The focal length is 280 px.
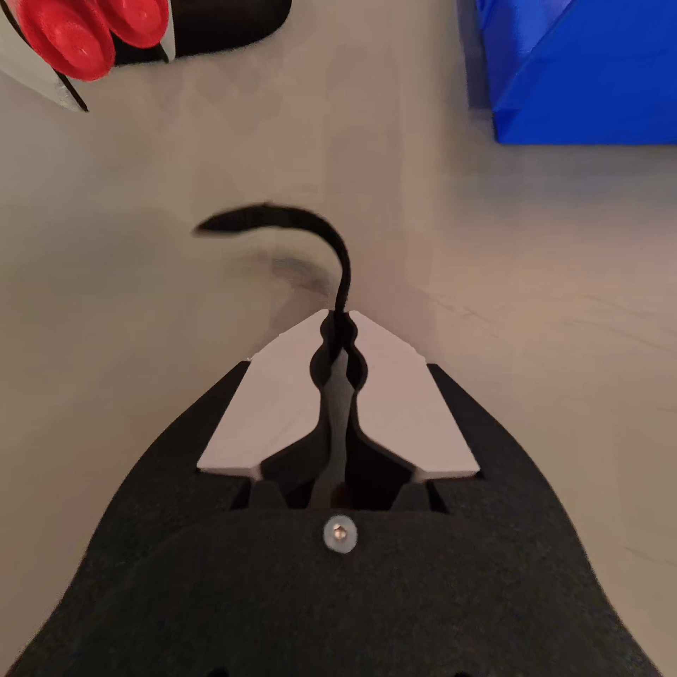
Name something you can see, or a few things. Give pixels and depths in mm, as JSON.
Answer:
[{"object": "pale desk", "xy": [476, 256], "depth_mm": 171}, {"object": "blue angular box", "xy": [571, 73], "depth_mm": 136}, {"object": "red caps", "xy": [69, 44], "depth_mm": 69}, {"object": "thin black strap", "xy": [322, 227], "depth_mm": 171}]

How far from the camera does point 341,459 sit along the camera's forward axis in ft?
0.48

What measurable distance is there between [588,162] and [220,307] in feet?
0.82

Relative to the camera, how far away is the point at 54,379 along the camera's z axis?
15.4 cm

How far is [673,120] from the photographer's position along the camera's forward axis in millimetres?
162

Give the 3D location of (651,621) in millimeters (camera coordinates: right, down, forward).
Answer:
(146, 132, 132)

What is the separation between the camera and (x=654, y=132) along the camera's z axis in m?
0.17

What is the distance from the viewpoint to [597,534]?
0.14 meters

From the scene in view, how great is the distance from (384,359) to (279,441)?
0.144ft

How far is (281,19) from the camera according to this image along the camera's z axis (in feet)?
0.65

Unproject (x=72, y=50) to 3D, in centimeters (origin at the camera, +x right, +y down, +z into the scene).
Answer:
(-6.6, -7.1, 7.1)

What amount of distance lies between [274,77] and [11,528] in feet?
1.00

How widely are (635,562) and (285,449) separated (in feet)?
0.62

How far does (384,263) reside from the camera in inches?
6.69

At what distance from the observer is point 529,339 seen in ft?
0.53

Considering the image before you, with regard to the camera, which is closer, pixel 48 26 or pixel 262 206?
pixel 48 26

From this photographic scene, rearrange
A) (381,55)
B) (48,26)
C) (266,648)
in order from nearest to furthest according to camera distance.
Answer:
(266,648)
(48,26)
(381,55)

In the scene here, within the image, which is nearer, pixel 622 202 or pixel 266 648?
pixel 266 648
